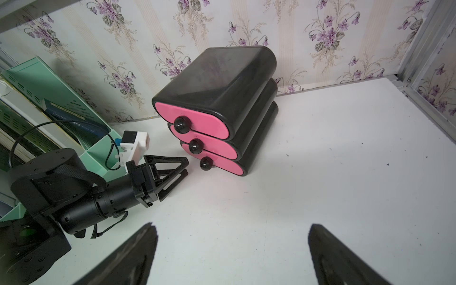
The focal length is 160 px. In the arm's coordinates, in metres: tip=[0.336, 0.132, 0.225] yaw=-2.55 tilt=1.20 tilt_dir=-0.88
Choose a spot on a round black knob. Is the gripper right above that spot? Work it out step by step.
Round black knob: at (182, 123)
Where the gripper would land: (264, 271)
Error right in the picture ≈ -0.100 m
Error up in the picture ≈ 0.181 m
Picture right, in the arm's axes = (cos(yaw), sin(yaw)) = (cos(-2.55), sin(-2.55)) = (-0.830, -0.558)
Picture up, in the arm's axes = (-sin(yaw), cos(yaw)) = (0.558, -0.830)
Move = error right · picture right + error up · picture up = -0.100 · (-0.830, -0.558) + 0.181 · (0.558, -0.830) = (0.184, -0.094) m
Goal = tip + move = (0.336, 0.132) + (0.184, -0.094) = (0.520, 0.038) m
Length of the move = √(0.184² + (-0.094)²) = 0.207 m
Lined up (within 0.02 m)? 0.207 ≥ 0.02, so no
